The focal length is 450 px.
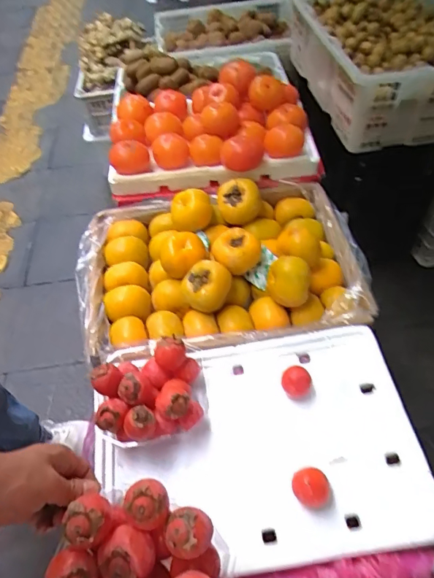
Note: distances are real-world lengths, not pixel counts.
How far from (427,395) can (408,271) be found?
33.3 cm

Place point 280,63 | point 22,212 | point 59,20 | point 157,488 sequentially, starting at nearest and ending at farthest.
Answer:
point 157,488
point 280,63
point 22,212
point 59,20

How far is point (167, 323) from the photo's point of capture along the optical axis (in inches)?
30.31

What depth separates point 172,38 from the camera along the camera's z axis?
1.219m

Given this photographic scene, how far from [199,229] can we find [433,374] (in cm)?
68.5

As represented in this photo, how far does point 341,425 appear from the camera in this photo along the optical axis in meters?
0.621

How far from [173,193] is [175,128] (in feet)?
0.461

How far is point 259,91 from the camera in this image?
88.5 centimetres

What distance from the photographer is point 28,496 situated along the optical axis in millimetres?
366

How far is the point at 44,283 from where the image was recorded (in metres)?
1.308

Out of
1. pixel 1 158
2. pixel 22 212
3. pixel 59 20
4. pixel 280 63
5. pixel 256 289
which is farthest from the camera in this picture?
pixel 59 20

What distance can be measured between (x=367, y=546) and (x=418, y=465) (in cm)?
12.1

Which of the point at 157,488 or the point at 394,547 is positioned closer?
the point at 157,488

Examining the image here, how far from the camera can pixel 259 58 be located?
1097 millimetres

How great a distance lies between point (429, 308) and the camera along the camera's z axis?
3.804ft

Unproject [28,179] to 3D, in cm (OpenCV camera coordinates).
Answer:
(-63.9, -37.1, 153.5)

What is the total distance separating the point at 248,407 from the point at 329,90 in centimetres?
61.5

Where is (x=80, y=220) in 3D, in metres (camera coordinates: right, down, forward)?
(-0.434, -0.216, 1.431)

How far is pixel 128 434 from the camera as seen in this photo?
0.561m

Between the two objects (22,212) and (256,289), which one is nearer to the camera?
(256,289)

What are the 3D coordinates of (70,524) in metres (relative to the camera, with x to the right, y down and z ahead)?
(-0.122, 0.196, 0.376)

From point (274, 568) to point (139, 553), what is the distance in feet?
0.700

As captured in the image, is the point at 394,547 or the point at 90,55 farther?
the point at 90,55
